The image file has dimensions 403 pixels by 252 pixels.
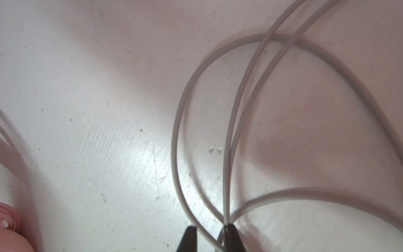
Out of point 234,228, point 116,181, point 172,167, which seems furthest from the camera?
point 116,181

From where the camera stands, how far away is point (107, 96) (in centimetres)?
16.3

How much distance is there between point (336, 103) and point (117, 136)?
144mm

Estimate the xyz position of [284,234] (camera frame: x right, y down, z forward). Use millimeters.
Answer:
(48, 58, 124)

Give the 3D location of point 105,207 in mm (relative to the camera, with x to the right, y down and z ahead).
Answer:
(-77, 61, 181)

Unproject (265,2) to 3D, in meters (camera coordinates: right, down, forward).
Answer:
(0.034, -0.061, 0.109)

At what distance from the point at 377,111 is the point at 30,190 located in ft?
0.929

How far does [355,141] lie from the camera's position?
10.3 centimetres

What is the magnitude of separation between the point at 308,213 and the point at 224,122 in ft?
0.215

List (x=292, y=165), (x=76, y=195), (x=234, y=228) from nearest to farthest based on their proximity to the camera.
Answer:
1. (x=234, y=228)
2. (x=292, y=165)
3. (x=76, y=195)

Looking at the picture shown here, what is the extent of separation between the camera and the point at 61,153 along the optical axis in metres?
0.194

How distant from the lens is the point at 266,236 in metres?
0.129

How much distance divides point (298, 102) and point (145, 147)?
10.4 centimetres

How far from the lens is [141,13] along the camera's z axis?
0.140 metres

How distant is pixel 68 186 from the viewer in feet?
0.643

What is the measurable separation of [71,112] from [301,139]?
17.4 cm

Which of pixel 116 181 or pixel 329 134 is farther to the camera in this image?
pixel 116 181

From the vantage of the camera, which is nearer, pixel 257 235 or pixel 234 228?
pixel 234 228

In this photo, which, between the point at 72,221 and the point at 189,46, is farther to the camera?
the point at 72,221

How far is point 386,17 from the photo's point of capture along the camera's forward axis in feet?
0.295

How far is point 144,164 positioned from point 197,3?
107mm

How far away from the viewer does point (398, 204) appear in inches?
3.91

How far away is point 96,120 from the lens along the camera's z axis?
171 mm
